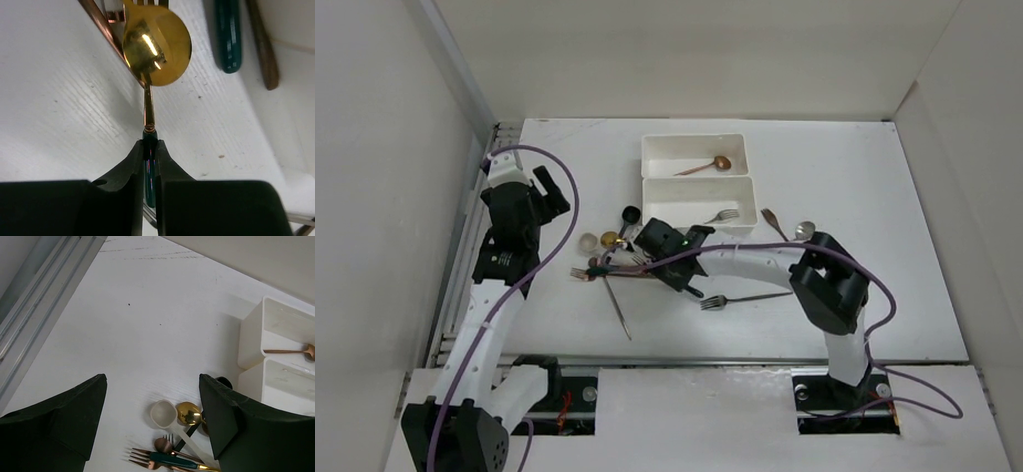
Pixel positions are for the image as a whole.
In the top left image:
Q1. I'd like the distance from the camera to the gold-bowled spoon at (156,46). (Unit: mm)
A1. It's roughly 109 millimetres from the lens.

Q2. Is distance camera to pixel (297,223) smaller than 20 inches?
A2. Yes.

